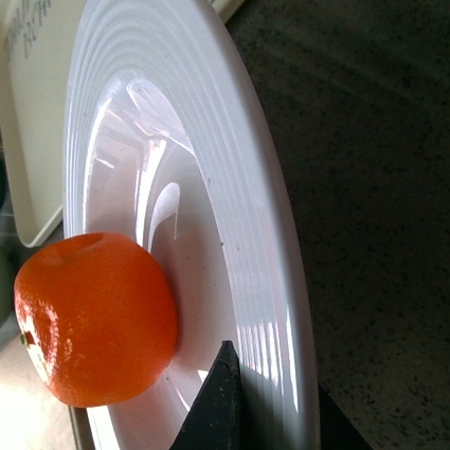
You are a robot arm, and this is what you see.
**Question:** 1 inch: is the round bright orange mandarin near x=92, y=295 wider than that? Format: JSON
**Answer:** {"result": true}

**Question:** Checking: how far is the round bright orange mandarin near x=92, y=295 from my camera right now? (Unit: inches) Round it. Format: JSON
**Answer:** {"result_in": 6}

